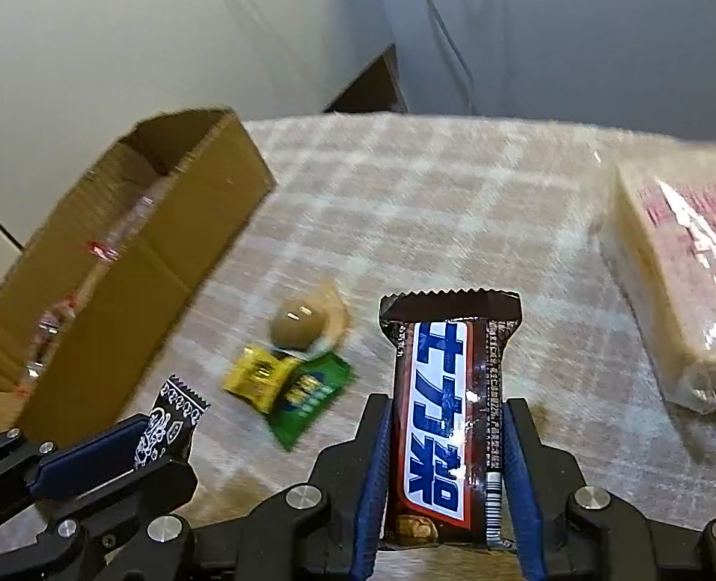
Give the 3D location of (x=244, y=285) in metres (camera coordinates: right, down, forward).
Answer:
(-0.066, -0.003, 0.263)

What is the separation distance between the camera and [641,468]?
0.128 m

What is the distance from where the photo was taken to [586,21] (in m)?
0.498

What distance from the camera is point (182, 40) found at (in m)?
0.435

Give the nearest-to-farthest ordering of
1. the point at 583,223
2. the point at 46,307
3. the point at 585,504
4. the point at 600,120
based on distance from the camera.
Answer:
the point at 585,504, the point at 583,223, the point at 46,307, the point at 600,120

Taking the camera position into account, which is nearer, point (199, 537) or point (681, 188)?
point (199, 537)

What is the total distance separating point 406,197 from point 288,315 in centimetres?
9.6

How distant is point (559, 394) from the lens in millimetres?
157

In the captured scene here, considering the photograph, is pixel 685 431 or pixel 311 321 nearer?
pixel 685 431

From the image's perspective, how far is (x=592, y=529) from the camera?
0.212 feet

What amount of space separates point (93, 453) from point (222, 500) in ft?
0.212

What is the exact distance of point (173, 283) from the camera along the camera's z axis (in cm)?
25.9

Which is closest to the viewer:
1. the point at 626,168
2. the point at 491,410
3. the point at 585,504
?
the point at 585,504

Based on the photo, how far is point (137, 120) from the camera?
1.398 feet

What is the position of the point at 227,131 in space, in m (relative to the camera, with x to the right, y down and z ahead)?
(-0.083, -0.097, 0.267)

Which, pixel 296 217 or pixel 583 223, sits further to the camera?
pixel 296 217

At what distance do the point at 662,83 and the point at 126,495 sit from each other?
713mm

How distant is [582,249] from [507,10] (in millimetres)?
547

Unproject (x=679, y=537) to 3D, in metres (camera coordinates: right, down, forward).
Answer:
(0.056, 0.046, 0.060)

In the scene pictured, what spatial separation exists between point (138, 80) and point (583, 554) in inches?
20.37

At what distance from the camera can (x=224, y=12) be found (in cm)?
46.3

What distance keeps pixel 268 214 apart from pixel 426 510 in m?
0.232

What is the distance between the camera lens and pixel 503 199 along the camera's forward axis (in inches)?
8.85
